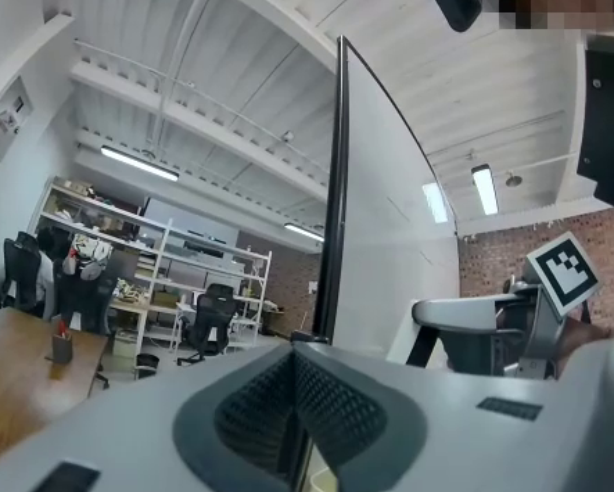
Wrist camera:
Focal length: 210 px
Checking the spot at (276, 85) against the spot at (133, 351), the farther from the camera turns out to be the spot at (133, 351).
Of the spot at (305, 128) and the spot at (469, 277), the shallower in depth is the spot at (305, 128).
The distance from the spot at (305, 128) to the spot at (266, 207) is 10 ft.
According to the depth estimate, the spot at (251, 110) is 7 ft from the camera.
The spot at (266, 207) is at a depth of 18 ft.
